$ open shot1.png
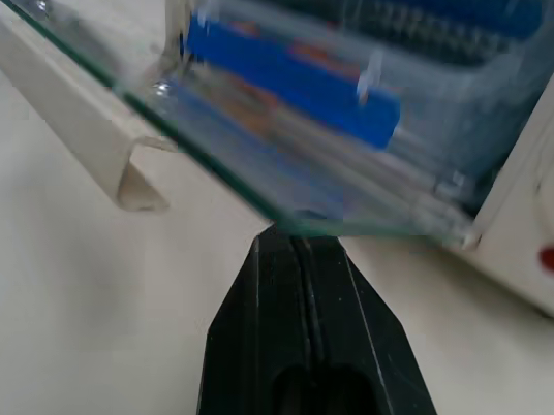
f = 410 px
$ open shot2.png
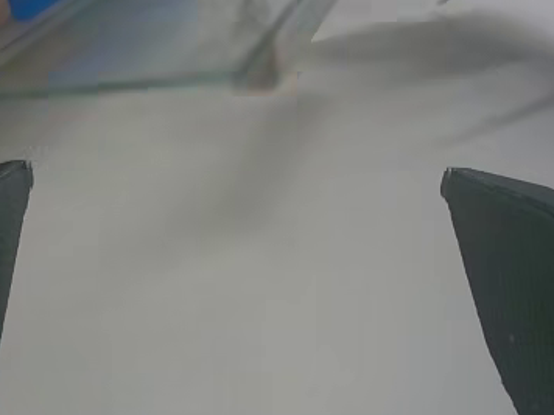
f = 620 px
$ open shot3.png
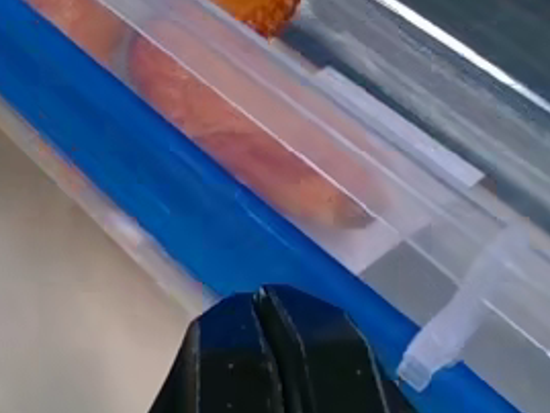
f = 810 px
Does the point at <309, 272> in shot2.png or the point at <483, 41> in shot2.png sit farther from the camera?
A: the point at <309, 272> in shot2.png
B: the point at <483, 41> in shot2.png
B
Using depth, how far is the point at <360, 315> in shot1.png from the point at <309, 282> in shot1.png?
1.0 centimetres
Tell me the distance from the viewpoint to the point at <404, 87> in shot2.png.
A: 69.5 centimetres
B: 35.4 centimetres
B
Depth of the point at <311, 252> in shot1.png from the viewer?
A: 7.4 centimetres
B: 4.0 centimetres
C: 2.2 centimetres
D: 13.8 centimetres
A
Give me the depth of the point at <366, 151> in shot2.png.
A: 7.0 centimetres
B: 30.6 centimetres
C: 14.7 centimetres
B
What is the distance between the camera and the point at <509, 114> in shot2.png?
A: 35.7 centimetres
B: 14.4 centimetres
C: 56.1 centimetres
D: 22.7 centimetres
A
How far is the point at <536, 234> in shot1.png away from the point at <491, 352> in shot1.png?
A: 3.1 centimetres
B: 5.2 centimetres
B
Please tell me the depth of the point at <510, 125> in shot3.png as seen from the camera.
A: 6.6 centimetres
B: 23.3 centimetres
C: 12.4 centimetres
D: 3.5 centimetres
B
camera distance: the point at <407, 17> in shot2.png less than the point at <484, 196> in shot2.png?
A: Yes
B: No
B
